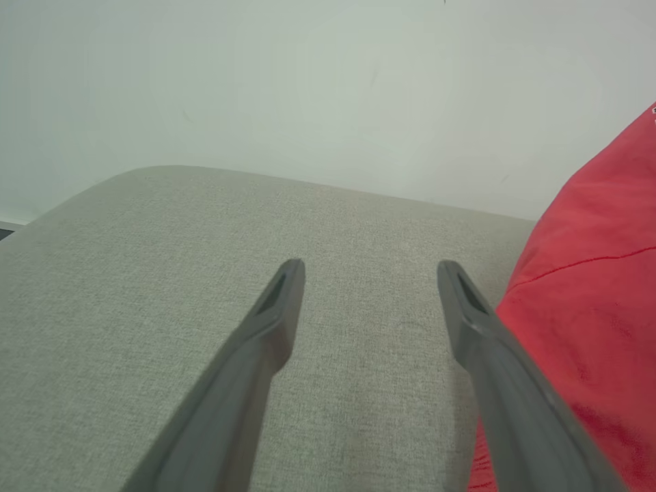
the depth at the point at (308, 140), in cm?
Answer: 61.1 cm, roughly.
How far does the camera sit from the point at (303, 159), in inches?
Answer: Depth: 24.8 in.
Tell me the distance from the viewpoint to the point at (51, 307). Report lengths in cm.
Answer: 23.6 cm.
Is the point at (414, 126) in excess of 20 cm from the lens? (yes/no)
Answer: Yes.
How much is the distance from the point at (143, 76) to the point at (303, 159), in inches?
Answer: 11.7 in
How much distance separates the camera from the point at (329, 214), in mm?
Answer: That's 367 mm.
